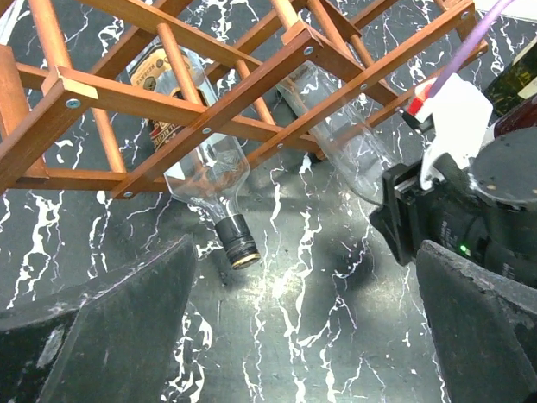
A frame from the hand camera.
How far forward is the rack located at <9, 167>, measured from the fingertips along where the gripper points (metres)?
approx. 0.087 metres
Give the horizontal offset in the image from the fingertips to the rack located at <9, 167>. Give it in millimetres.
193 millimetres to the left
